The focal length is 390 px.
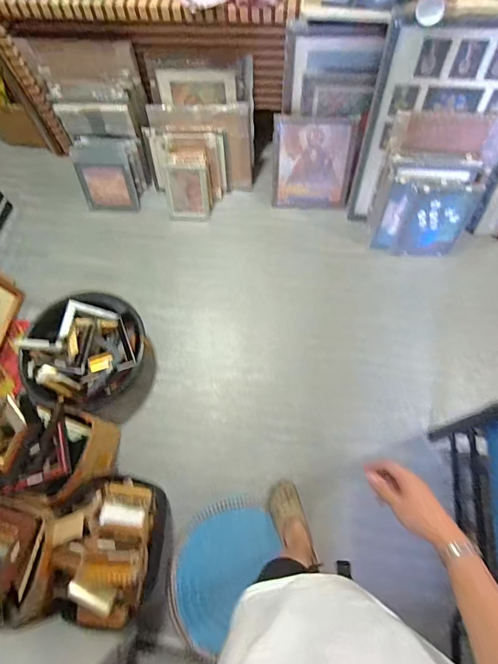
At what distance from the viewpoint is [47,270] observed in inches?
72.55

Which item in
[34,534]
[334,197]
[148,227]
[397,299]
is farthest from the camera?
[148,227]

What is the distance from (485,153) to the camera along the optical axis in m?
1.42

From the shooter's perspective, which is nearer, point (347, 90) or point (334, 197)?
point (347, 90)

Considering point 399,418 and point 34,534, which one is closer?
point 34,534

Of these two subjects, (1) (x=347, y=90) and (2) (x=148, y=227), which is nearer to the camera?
(1) (x=347, y=90)

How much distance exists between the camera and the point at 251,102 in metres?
1.64

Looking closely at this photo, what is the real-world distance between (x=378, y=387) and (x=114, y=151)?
1.51 meters

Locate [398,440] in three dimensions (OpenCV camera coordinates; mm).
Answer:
(551, 397, 1433)

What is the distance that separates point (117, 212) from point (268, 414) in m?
1.21

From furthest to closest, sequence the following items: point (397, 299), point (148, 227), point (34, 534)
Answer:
point (148, 227), point (397, 299), point (34, 534)

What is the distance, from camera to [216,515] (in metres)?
1.35

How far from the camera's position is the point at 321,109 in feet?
4.98

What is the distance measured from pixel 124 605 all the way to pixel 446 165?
70.10 inches

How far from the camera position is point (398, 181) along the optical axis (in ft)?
4.81

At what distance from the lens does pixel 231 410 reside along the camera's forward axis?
147.8 cm

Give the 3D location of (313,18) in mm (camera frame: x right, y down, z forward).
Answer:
(213, -1040, 1250)

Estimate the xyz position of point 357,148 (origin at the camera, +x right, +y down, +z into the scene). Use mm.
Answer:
(454, -766, 1584)

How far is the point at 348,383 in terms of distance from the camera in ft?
4.99

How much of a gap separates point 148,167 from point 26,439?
1.29 m

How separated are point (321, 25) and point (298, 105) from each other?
10.83 inches

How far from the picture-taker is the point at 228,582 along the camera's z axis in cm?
127.9

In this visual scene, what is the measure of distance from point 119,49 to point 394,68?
105.1cm
